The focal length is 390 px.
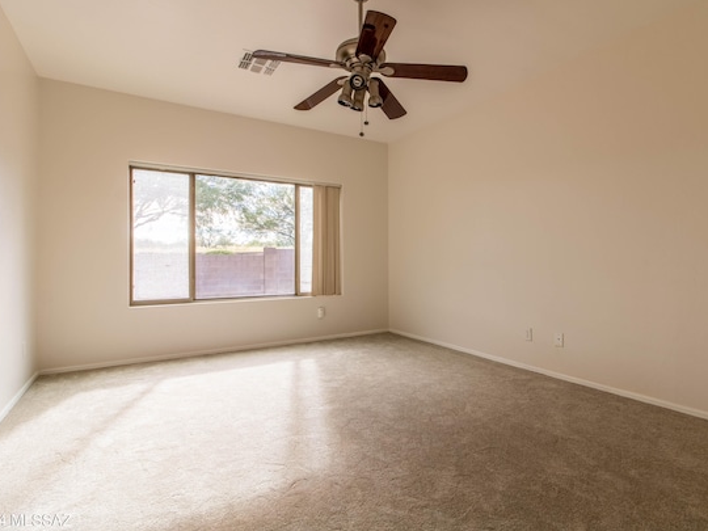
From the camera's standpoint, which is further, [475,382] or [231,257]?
[231,257]

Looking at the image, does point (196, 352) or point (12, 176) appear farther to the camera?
point (196, 352)

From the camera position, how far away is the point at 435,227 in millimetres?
4747

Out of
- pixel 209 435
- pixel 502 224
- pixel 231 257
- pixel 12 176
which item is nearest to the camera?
pixel 209 435

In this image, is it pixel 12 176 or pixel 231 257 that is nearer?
pixel 12 176

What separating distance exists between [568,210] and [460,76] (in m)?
1.55

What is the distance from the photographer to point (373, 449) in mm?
2185

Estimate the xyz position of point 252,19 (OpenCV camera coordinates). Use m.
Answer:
(-0.71, -1.74, 2.79)

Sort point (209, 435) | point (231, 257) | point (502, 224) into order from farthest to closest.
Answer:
point (231, 257), point (502, 224), point (209, 435)

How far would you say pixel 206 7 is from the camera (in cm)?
269

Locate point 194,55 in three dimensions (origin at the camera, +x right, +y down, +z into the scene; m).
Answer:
(-1.31, -1.74, 3.31)

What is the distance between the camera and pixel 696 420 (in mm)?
2410

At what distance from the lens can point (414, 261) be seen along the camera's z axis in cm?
510

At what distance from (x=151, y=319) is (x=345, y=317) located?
89.6 inches

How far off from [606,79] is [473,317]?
8.22 ft

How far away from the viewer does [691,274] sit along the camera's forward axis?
2.50 metres

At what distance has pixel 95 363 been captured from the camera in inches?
156

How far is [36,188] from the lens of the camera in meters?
3.68

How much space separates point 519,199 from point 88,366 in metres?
4.51

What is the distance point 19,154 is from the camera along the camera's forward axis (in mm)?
3180

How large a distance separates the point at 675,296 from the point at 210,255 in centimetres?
441

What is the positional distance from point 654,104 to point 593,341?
1.86 m

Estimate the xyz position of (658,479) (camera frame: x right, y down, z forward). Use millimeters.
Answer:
(1480, 1036, 1778)
